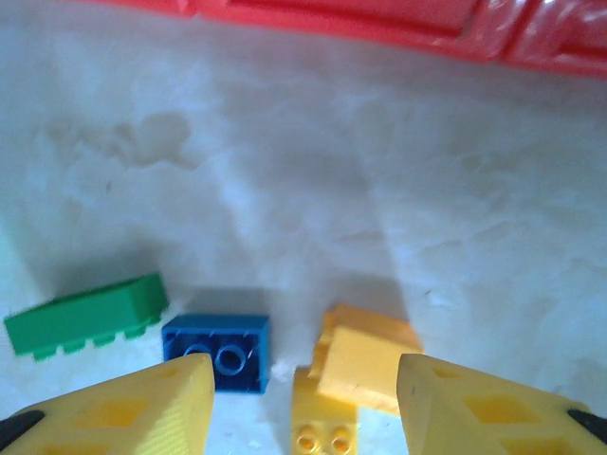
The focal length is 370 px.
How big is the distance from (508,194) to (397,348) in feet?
0.29

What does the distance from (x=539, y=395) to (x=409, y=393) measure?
1.04 inches

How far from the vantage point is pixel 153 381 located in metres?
0.07

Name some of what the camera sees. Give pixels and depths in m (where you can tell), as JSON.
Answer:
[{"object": "green brick", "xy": [86, 318], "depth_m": 0.166}, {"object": "blue brick", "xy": [216, 352]}]

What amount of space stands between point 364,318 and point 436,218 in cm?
5.9

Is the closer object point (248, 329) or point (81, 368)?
point (248, 329)

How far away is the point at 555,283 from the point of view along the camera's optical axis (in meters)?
0.18

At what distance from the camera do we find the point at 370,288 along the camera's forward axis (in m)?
0.18

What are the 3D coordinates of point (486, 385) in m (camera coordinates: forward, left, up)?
(0.073, -0.036, -0.030)

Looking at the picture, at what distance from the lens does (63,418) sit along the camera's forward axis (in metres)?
0.06

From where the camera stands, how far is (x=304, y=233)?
18.4 centimetres

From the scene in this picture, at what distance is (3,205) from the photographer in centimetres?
19.6

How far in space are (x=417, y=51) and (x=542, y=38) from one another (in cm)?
5.3

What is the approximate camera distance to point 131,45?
0.18 meters

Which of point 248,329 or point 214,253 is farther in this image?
point 214,253

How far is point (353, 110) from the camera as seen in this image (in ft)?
0.57

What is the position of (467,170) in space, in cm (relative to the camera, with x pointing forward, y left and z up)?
(17.4, -7.7, 2.9)
